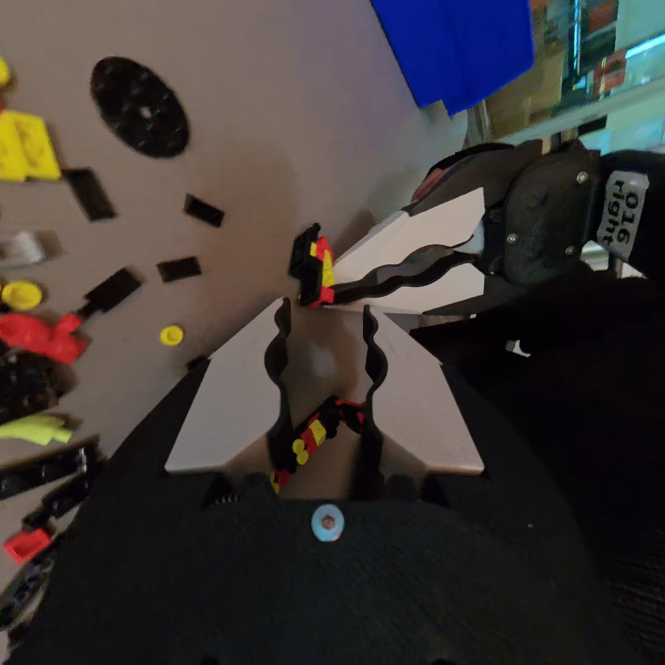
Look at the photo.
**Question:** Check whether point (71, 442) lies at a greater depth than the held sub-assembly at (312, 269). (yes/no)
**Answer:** no

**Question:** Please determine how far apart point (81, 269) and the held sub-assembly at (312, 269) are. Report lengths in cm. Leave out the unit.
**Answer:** 9.8

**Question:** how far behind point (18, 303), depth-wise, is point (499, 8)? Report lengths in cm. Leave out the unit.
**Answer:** 12.6

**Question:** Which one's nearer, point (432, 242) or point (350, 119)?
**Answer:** point (432, 242)

